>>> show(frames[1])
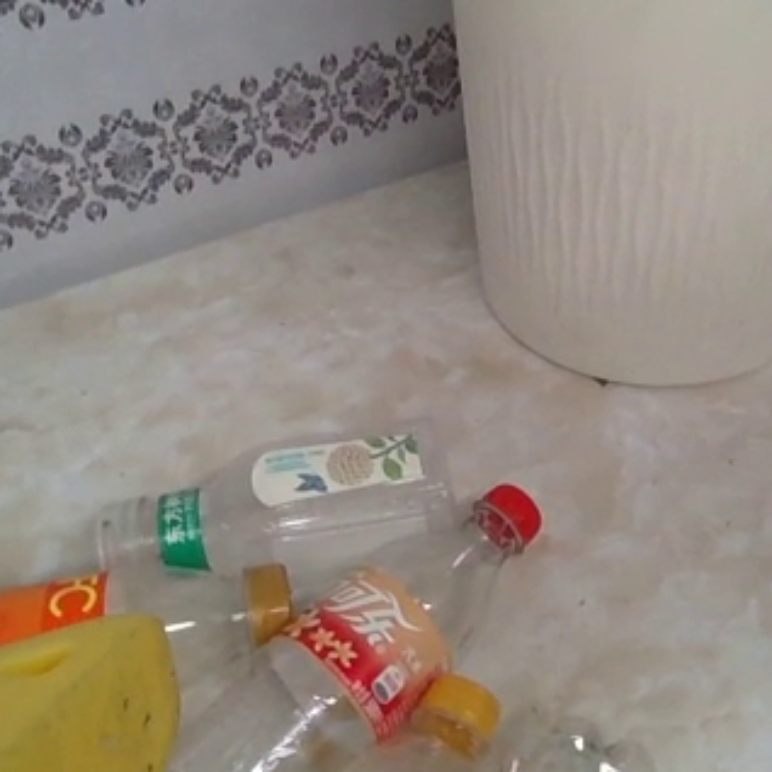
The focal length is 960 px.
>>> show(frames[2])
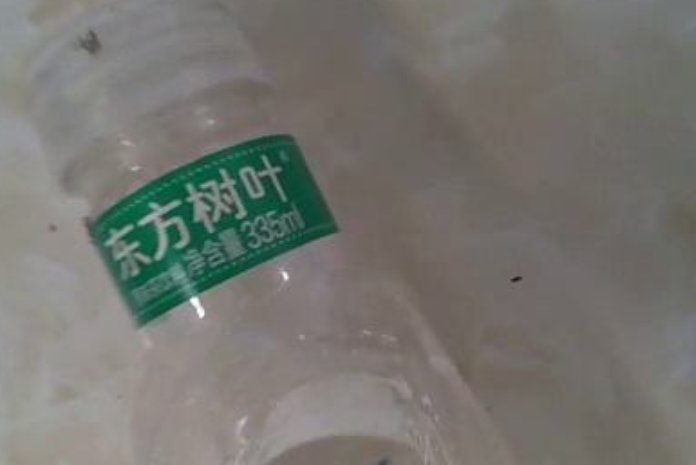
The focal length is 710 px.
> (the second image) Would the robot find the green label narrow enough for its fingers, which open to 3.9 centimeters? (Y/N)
Y.
